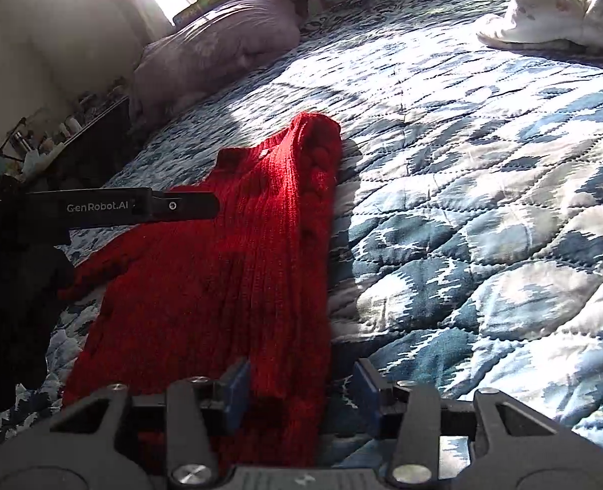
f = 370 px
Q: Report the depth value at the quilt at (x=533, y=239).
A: Approx. 6.7 in.
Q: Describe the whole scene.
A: A red knitted garment lies on a bed covered with a blue and white quilted cover, with black gripper jaws along the bottom and another dark gripper arm reaching in from the left. A pillow sits at the far end of the bed, and something white rests at the top right. Sunlight falls across the bed, and small items are cluttered on a dark surface at the left.
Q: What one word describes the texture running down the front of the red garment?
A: Ribbed
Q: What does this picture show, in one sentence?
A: It shows a red knitted garment laid out on a sunlit bed, with dark robotic grippers close to it.
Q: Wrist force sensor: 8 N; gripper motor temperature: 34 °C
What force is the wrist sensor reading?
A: 8 N
